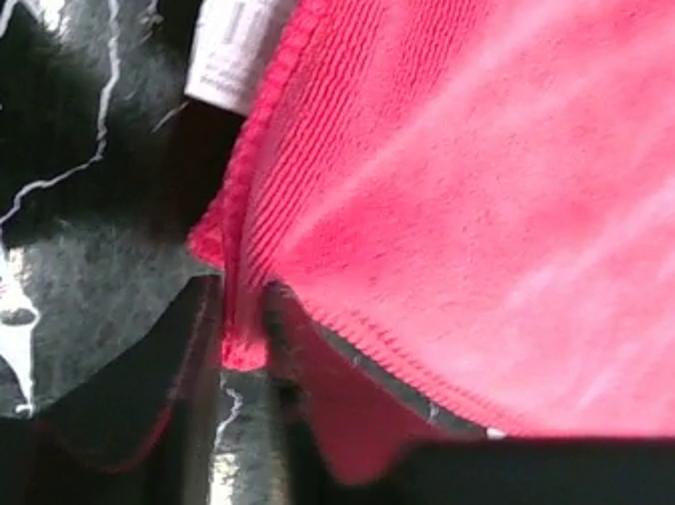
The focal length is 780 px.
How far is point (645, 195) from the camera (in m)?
0.221
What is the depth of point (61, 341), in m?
0.171
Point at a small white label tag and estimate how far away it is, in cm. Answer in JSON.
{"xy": [245, 11], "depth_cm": 15.8}
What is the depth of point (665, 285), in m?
0.240
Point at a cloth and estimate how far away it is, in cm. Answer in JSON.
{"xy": [561, 157], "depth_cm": 20.3}
